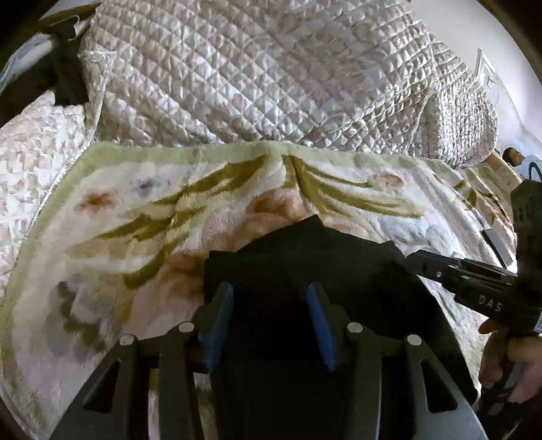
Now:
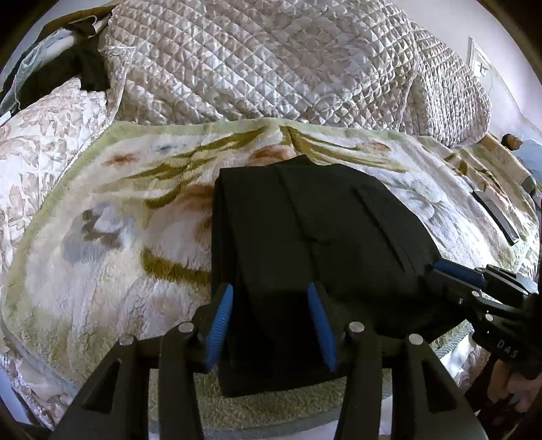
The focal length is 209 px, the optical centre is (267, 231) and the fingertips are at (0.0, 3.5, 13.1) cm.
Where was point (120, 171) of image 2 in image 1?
[94, 222]
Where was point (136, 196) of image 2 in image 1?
[112, 268]
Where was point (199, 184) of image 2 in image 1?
[186, 253]
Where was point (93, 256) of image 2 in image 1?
[78, 357]
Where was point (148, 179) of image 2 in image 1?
[125, 241]
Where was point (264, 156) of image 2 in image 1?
[265, 210]
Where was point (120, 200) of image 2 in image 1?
[94, 274]
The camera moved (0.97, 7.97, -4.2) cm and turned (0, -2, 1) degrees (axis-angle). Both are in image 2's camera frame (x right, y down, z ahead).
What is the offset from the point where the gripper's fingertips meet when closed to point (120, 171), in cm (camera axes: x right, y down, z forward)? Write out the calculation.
Same point in image 1: (94, 222)
Lens distortion: too large to triangulate
Depth ≈ 23.5 cm
Right of the camera ≈ -21.2 cm
Down from the camera ≈ -8.7 cm
Offset = (right, down, depth) − fingertips = (-21.2, -8.7, 23.5) − (0.0, 3.5, 13.1) = (-21.2, -12.2, 10.4) cm
If I closed now, would that point be between the fingertips? no
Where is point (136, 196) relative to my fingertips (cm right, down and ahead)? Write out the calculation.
Same point in image 1: (112, 268)
Lens distortion: too large to triangulate
Depth ≈ 20.5 cm
Right of the camera ≈ -15.3 cm
Down from the camera ≈ -4.2 cm
Offset = (right, down, depth) − fingertips = (-15.3, -4.2, 20.5) − (0.0, 3.5, 13.1) = (-15.3, -7.7, 7.4) cm
If I closed now, would that point be between the fingertips? no
